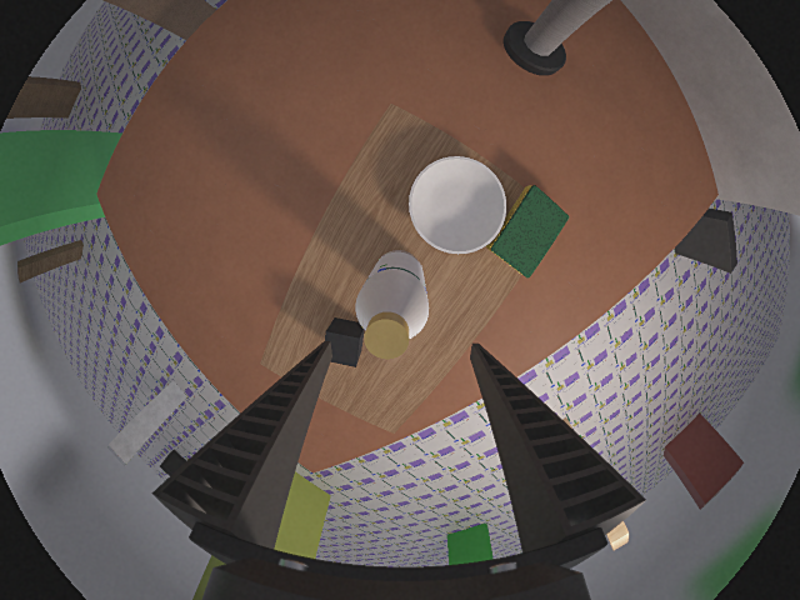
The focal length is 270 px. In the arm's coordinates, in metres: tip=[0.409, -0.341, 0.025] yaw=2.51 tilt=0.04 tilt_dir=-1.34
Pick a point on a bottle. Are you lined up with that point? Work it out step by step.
Bottle: at (395, 300)
Spot straight below the gripper: (404, 303)
Error right in the picture ~ -0.006 m
Error up in the picture ~ 0.002 m
Picture right, in the arm's axes = (cos(yaw), sin(yaw)) = (cos(2.51), sin(2.51)) = (-0.807, 0.590)
Picture up, in the arm's axes = (-sin(yaw), cos(yaw)) = (-0.590, -0.807)
Move = error right * picture right + error up * picture up = -0.006 * (-0.807, 0.590) + 0.002 * (-0.590, -0.807) = (0.004, -0.005) m
New position = tip + move = (0.409, -0.341) + (0.004, -0.005) = (0.413, -0.346) m
Length of the move = sqrt(0.004**2 + (-0.005)**2) = 0.006 m
Lined up (within 0.02 m)? 0.006 < 0.02, so yes
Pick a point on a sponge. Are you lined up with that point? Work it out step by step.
Sponge: at (529, 230)
Spot straight below the gripper: (404, 303)
Error right in the picture ~ 0.147 m
Error up in the picture ~ 0.051 m
Picture right, in the arm's axes = (cos(yaw), sin(yaw)) = (cos(2.51), sin(2.51)) = (-0.807, 0.590)
Picture up, in the arm's axes = (-sin(yaw), cos(yaw)) = (-0.590, -0.807)
Move = error right * picture right + error up * picture up = 0.147 * (-0.807, 0.590) + 0.051 * (-0.590, -0.807) = (-0.149, 0.046) m
New position = tip + move = (0.409, -0.341) + (-0.149, 0.046) = (0.260, -0.295) m
Length of the move = sqrt((-0.149)**2 + 0.046**2) = 0.156 m
Lined up (within 0.02 m)? 0.156 >= 0.02, so no
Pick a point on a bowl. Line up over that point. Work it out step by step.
Bowl: at (458, 205)
Spot straight below the gripper: (404, 303)
Error right in the picture ~ 0.061 m
Error up in the picture ~ 0.073 m
Picture right, in the arm's axes = (cos(yaw), sin(yaw)) = (cos(2.51), sin(2.51)) = (-0.807, 0.590)
Picture up, in the arm's axes = (-sin(yaw), cos(yaw)) = (-0.590, -0.807)
Move = error right * picture right + error up * picture up = 0.061 * (-0.807, 0.590) + 0.073 * (-0.590, -0.807) = (-0.092, -0.023) m
New position = tip + move = (0.409, -0.341) + (-0.092, -0.023) = (0.317, -0.364) m
Length of the move = sqrt((-0.092)**2 + (-0.023)**2) = 0.095 m
Already lined up (within 0.02 m)? 0.095 >= 0.02, so no
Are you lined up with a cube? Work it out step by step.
Cube: at (345, 341)
Spot straight below the gripper: (404, 303)
Error right in the picture ~ -0.075 m
Error up in the picture ~ -0.092 m
Picture right, in the arm's axes = (cos(yaw), sin(yaw)) = (cos(2.51), sin(2.51)) = (-0.807, 0.590)
Picture up, in the arm's axes = (-sin(yaw), cos(yaw)) = (-0.590, -0.807)
Move = error right * picture right + error up * picture up = -0.075 * (-0.807, 0.590) + (-0.092) * (-0.590, -0.807) = (0.115, 0.030) m
New position = tip + move = (0.409, -0.341) + (0.115, 0.030) = (0.524, -0.311) m
Length of the move = sqrt(0.115**2 + 0.030**2) = 0.119 m
Lined up (within 0.02 m)? 0.119 >= 0.02, so no
